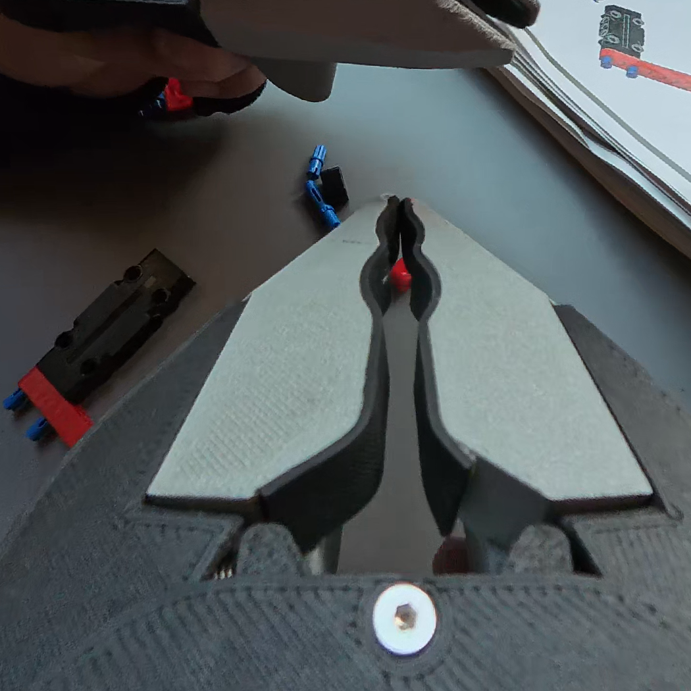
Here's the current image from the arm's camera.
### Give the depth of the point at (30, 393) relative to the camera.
7.9 inches

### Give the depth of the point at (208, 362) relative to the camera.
3.5 inches

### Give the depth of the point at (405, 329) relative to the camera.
7.1 inches

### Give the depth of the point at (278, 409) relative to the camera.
3.1 inches

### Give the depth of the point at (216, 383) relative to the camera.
3.3 inches

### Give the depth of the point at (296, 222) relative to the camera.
8.0 inches

